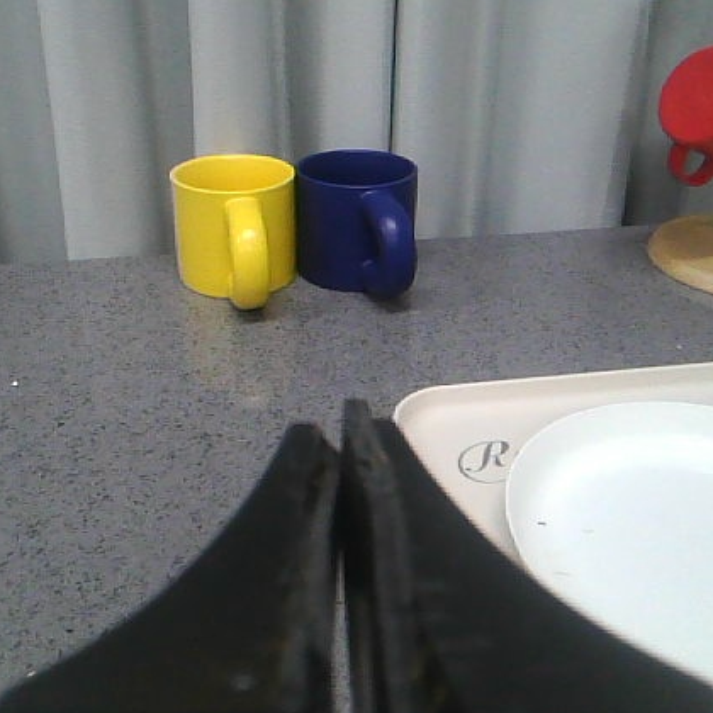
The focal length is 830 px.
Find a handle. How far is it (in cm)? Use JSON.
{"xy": [243, 213], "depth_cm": 54.6}
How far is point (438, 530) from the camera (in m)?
0.09
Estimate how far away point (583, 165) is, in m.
0.68
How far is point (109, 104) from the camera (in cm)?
61.2
